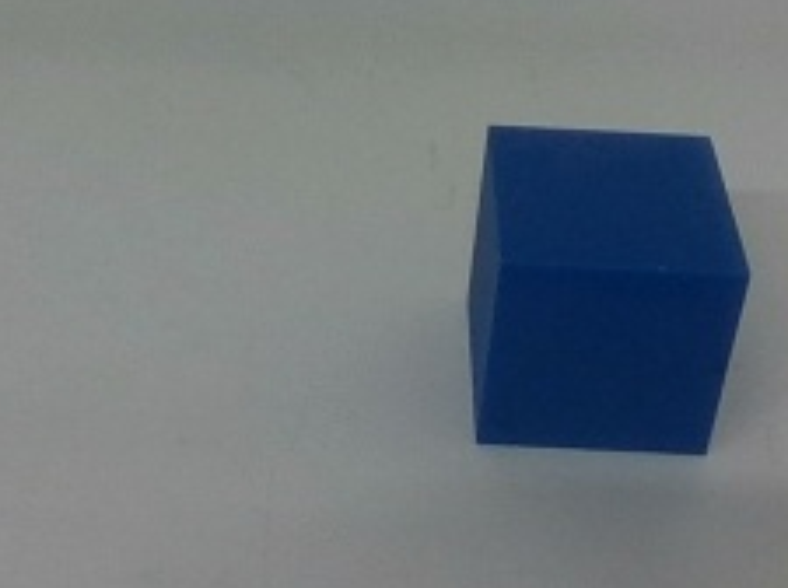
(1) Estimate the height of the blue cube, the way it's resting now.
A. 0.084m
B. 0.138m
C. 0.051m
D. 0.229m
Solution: C
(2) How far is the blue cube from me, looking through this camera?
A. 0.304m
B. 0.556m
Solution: A
